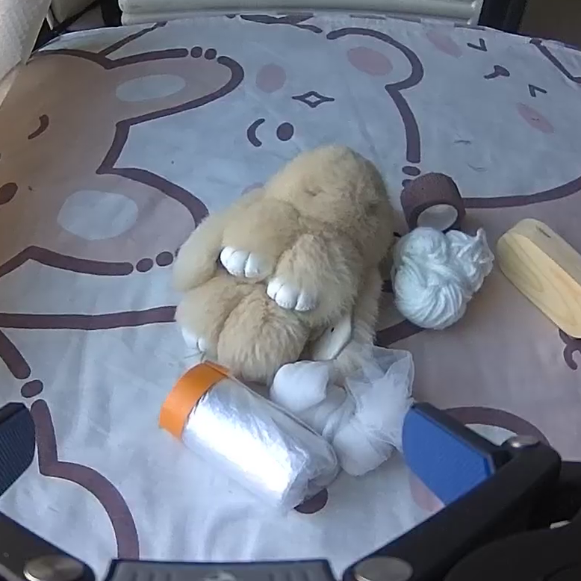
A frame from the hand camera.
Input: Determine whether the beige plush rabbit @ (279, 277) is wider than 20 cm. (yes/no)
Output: No.
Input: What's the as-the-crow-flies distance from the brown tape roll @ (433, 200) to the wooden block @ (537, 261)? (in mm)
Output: Roughly 82 mm.
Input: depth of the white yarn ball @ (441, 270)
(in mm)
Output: Roughly 320 mm.
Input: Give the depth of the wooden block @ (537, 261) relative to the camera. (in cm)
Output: Roughly 32.6 cm.
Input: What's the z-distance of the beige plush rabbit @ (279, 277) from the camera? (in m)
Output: Roughly 0.298 m.
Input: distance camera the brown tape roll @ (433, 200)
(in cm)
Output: Roughly 35.3 cm.
